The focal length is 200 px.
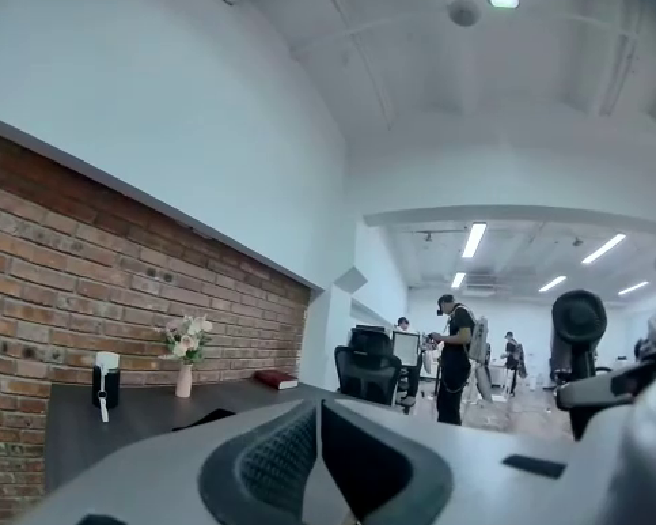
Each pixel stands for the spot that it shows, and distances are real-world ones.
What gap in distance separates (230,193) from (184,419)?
88.9 centimetres

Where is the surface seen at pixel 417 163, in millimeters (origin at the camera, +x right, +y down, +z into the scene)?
(816, -917, 1763)

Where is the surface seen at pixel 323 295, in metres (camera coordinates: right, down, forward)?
(-0.031, 0.261, 1.587)

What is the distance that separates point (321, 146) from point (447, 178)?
1081mm

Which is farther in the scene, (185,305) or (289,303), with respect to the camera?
(289,303)

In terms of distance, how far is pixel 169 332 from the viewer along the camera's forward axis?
51.5 cm

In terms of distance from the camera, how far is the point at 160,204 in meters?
0.604

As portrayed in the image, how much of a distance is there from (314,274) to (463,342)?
1.568 metres

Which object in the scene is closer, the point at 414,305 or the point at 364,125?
the point at 364,125

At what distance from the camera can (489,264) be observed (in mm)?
4170

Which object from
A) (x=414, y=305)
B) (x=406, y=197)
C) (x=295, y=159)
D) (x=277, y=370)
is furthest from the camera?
(x=414, y=305)

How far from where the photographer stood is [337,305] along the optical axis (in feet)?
5.411

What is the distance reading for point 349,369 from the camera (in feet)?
4.472

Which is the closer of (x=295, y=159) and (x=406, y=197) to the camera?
(x=295, y=159)

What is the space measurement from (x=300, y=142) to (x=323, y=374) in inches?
66.42

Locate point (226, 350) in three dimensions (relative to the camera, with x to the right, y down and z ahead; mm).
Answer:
(-522, 438, 906)

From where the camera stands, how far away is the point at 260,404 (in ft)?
2.204

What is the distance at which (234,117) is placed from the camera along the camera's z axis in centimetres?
86.5

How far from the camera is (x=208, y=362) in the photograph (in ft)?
2.637

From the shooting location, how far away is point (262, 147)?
1.044 metres

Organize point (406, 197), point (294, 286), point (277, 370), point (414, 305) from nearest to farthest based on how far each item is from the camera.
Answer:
point (277, 370), point (294, 286), point (406, 197), point (414, 305)

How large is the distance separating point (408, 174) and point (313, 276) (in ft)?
4.149

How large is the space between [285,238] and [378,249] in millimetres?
2005
